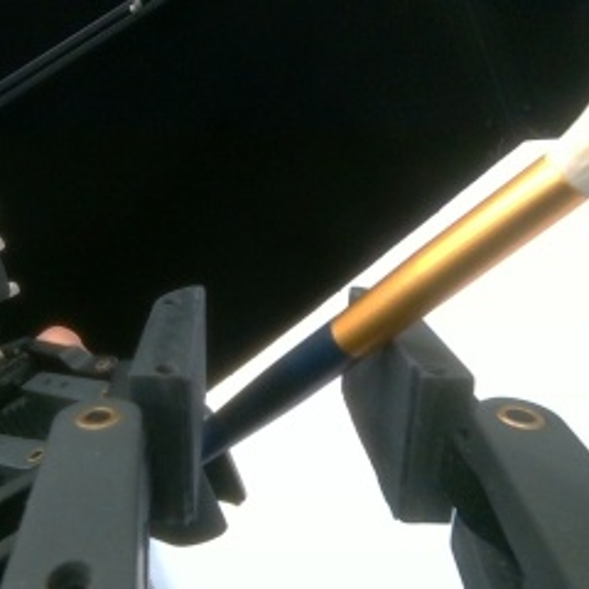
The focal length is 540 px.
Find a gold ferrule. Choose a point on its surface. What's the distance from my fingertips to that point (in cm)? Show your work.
Where the fingertips would meet: at (269, 325), depth ≈ 11.2 cm
Gold ferrule: at (536, 197), depth ≈ 6.2 cm
Forward = object depth - fingertip depth = 6.2 - 11.2 = -5.0 cm
Right of the fingertips ≈ 2.7 cm
Down from the fingertips ≈ -1.8 cm
Distance = √(forward² + right² + down²) = √((-5.0)² + 2.7² + (-1.8)²) = 6.0 cm
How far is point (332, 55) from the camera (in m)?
1.022
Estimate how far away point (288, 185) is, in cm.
105.5
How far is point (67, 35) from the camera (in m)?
0.873
